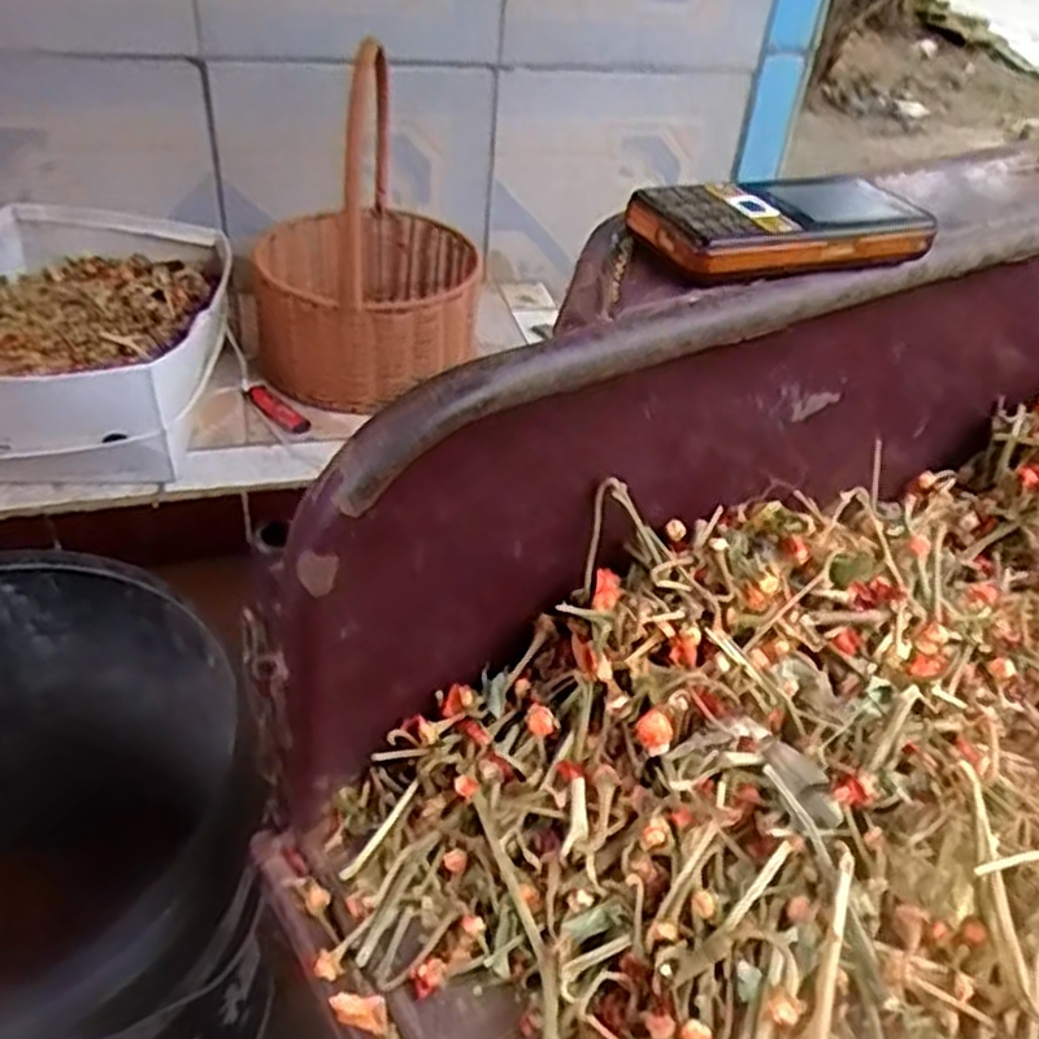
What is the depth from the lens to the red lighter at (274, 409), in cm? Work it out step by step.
Edges: (248, 387), (306, 433)
Real size across the view: about 7.2 cm
Apparent size = sqrt((306 - 248)^2 + (433 - 387)^2) = 74 px
Focal length: about 930 px
Distance from the camera = focal length * real size / apparent size = 930 * 7.2 / 74 = 90.5 cm
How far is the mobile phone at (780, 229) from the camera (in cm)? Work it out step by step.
Edges: (635, 236), (936, 219)
Real size across the view: about 12.9 cm
Apparent size = sqrt((936 - 635)^2 + (236 - 219)^2) = 301 px
Distance from the camera = focal length * real size / apparent size = 930 * 12.9 / 301 = 39.9 cm
